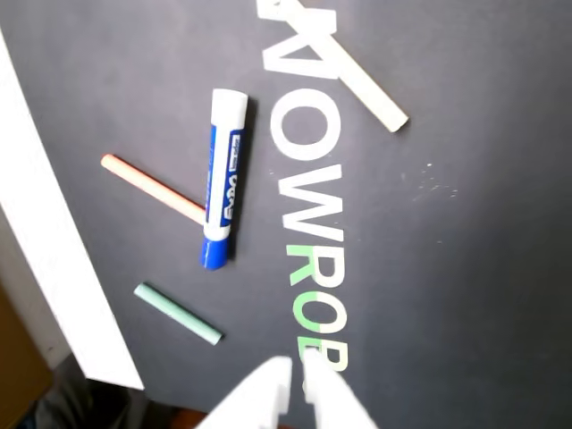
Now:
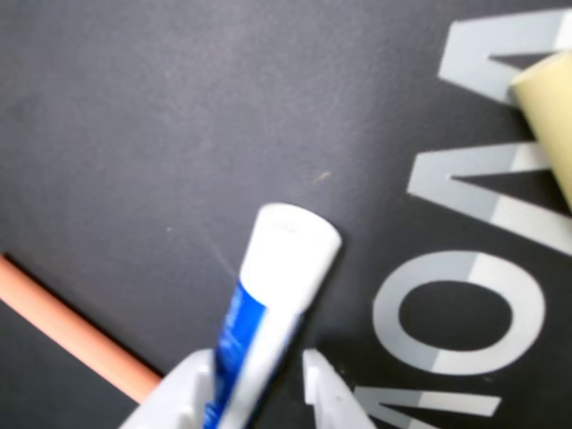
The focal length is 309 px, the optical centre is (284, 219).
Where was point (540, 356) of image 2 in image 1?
[345, 134]
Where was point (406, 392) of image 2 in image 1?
[298, 174]
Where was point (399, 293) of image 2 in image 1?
[277, 119]
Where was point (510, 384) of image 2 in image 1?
[340, 155]
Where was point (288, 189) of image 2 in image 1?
[220, 81]
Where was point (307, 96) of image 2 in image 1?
[216, 38]
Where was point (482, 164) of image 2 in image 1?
[286, 48]
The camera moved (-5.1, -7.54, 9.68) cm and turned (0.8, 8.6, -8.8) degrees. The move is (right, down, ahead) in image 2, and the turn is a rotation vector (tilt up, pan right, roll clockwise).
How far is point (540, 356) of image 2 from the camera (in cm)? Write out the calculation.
In image 1: (345, 134)
Lens distortion: small
Corrected for the turn = (345, 134) rotated by (-0.8, -8.6, 8.8) degrees = (309, 147)
Parallax in x = 309 - 540 = -231 px
Pixels from centre = 309 - 284 = 25 px
Depth = (focal length × move right - pixels from centre × move ahead) / parallax = (309 × (-5.1) - 25 × 9.68) / (-231) = (-1575.9 - 242) / (-231) = -1817.9 / (-231) = 7.9 cm
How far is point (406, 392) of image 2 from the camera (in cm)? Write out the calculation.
In image 1: (298, 174)
Lens distortion: small
Corrected for the turn = (298, 174) rotated by (-0.8, -8.6, 8.8) degrees = (258, 177)
Parallax in y = 177 - 392 = -215 px
Pixels from centre = 177 - 219 = -42 px
Depth = (focal length × move down - pixels from centre × move ahead) / parallax = (309 × (-7.54) - (-42) × 9.68) / (-215) = (-2329.86 - (-406.56)) / (-215) = -1923.3 / (-215) = 8.9 cm
